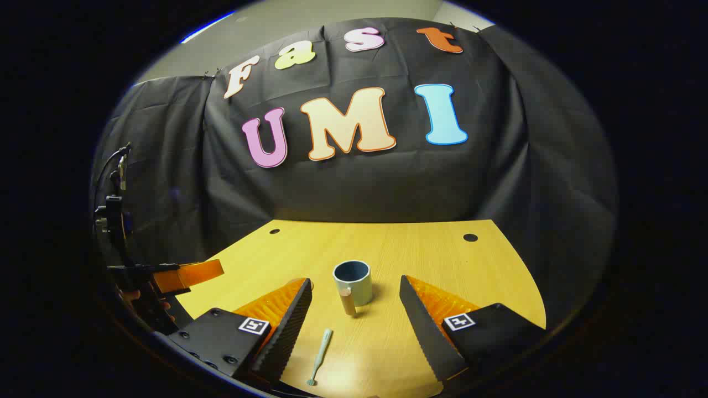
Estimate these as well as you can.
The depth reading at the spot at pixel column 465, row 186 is 64 centimeters.
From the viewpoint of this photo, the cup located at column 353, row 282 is 31 centimeters away.
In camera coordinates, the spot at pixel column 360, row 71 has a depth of 58 centimeters.
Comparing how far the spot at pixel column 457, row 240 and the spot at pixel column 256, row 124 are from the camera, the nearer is the spot at pixel column 457, row 240.
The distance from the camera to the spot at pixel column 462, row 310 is 8 centimeters.
